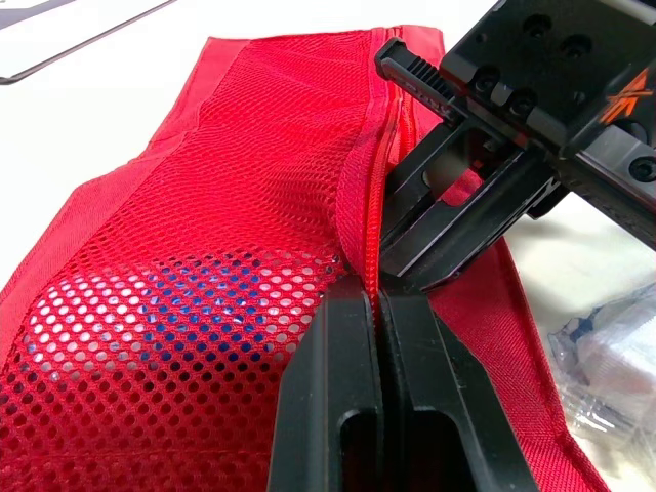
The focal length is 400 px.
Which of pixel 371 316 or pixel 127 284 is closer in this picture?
pixel 371 316

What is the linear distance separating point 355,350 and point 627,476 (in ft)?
0.309

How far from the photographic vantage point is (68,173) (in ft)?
0.690

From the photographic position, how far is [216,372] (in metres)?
0.094

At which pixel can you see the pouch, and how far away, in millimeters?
(206,205), 135 millimeters

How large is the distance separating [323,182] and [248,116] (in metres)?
0.082

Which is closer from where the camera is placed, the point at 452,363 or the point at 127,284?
the point at 452,363

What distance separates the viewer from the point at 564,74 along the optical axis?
0.307 feet

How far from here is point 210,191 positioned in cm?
14.2

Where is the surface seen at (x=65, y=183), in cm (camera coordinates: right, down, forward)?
(-13.5, -3.3, 20.3)

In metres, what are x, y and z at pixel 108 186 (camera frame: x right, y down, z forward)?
(-0.094, -0.026, 0.170)

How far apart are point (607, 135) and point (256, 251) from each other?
0.093 m

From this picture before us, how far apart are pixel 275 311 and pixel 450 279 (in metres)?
0.052

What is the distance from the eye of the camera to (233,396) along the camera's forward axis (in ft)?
0.297

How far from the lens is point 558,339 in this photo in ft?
0.414

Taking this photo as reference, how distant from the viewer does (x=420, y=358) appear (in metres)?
0.063

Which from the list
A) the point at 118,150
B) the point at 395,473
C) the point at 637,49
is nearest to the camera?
the point at 395,473

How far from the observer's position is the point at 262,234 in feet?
0.399
